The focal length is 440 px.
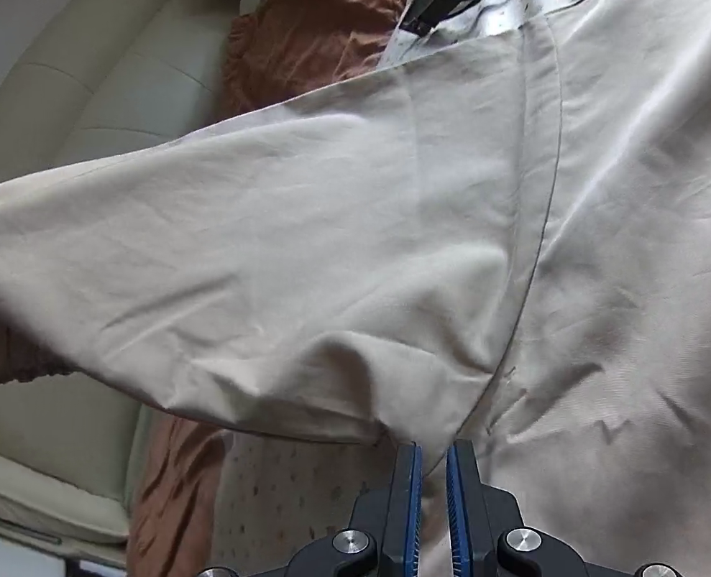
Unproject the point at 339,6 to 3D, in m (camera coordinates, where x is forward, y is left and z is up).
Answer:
(0.541, 0.039, 0.403)

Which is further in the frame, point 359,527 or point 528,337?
point 528,337

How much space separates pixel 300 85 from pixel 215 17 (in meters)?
0.539

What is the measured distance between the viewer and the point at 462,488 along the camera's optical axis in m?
0.091

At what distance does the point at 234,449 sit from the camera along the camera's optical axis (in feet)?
1.086

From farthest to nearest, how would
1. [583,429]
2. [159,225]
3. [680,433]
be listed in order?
[159,225] → [583,429] → [680,433]

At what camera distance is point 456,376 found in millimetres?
153

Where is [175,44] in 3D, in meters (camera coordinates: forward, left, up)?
(0.834, 0.425, 0.553)

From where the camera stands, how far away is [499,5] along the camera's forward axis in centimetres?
30.2

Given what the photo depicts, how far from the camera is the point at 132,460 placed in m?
0.711

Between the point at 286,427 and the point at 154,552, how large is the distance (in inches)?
18.48

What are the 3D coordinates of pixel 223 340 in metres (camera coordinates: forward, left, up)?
(0.163, 0.051, -0.019)

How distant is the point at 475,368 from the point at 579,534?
0.227 feet

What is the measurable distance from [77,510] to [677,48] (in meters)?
0.915

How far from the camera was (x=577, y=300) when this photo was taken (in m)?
0.136

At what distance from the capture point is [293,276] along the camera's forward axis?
0.181 meters

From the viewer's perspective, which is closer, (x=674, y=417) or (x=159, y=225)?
(x=674, y=417)

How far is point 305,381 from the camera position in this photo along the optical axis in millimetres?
155

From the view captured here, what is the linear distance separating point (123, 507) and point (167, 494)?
286 millimetres

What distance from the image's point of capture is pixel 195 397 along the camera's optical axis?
0.493 feet

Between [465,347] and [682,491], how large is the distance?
3.60 inches

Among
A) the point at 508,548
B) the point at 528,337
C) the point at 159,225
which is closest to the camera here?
the point at 508,548

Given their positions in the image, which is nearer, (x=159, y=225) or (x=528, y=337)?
(x=528, y=337)
